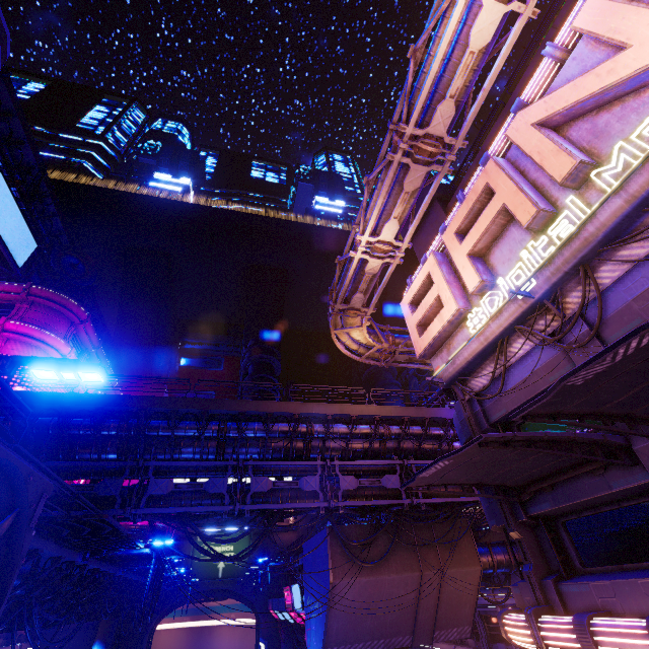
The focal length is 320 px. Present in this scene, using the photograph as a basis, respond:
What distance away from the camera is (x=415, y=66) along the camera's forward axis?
40.8ft

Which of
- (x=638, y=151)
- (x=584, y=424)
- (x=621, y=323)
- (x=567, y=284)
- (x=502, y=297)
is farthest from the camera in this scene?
(x=502, y=297)

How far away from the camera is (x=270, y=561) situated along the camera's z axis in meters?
42.4

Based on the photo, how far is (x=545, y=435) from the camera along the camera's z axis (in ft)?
23.7

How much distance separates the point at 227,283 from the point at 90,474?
206 feet

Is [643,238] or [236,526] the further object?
[236,526]

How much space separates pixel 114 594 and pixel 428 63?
3211 cm

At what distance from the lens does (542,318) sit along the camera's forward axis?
10.2 m

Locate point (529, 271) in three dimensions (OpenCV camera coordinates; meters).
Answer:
(6.23, -1.61, 9.84)

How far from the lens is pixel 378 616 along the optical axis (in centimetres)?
1931

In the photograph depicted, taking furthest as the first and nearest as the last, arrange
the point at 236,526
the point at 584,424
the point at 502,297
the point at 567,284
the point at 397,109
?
1. the point at 236,526
2. the point at 397,109
3. the point at 502,297
4. the point at 567,284
5. the point at 584,424

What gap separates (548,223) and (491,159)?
3.27 m

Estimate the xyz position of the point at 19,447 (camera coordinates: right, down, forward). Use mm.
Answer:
(-8011, 3239, 8531)

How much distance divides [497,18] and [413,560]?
26.1 metres

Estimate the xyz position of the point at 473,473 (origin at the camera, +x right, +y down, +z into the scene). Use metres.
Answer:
(4.21, 4.21, 9.20)

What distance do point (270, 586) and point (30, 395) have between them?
39.1 metres

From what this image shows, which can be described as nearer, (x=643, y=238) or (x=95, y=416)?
(x=643, y=238)

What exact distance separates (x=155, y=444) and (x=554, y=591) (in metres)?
17.9

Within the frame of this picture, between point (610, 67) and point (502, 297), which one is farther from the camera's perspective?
point (502, 297)

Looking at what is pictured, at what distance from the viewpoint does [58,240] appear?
40156mm

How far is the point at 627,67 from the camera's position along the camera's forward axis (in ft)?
23.4

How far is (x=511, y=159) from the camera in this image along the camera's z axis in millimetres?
11000

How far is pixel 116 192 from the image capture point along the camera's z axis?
2682 inches
